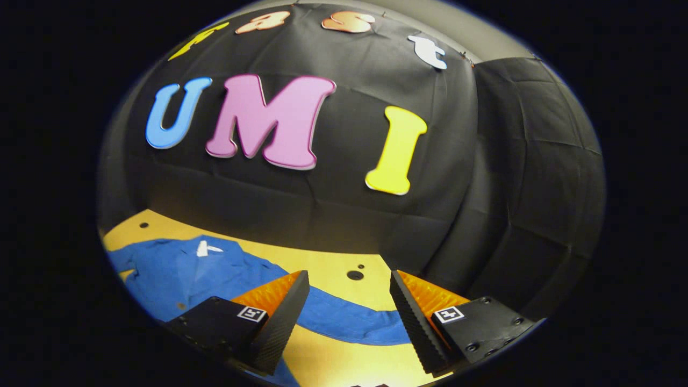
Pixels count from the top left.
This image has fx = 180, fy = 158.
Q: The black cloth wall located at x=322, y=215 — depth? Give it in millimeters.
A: The camera is 570 millimeters from the black cloth wall located at x=322, y=215.
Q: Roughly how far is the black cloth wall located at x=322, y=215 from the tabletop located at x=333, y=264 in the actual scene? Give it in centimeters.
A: That's roughly 19.3 centimeters.
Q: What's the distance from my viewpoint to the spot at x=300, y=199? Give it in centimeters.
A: It's 53.3 centimeters away.
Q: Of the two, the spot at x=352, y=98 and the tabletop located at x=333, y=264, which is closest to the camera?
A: Going with the spot at x=352, y=98.
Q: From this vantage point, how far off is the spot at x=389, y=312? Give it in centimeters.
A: The depth is 33.5 centimeters.
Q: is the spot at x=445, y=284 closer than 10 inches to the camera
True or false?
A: false
